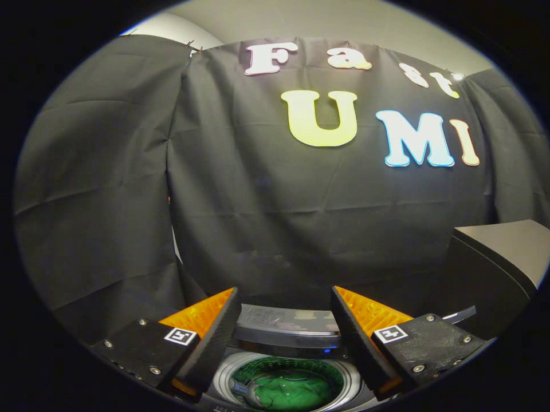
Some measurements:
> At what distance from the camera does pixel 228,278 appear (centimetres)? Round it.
Pixel 228,278 sits about 70 centimetres away.
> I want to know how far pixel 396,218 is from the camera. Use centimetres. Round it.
Pixel 396,218 sits about 66 centimetres away.
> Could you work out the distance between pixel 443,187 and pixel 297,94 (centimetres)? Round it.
Estimated: 80 centimetres.
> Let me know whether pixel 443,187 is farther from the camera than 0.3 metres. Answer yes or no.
yes
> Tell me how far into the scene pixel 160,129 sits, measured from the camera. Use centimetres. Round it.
It's 58 centimetres away.
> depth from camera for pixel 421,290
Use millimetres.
Looks like 623 millimetres.
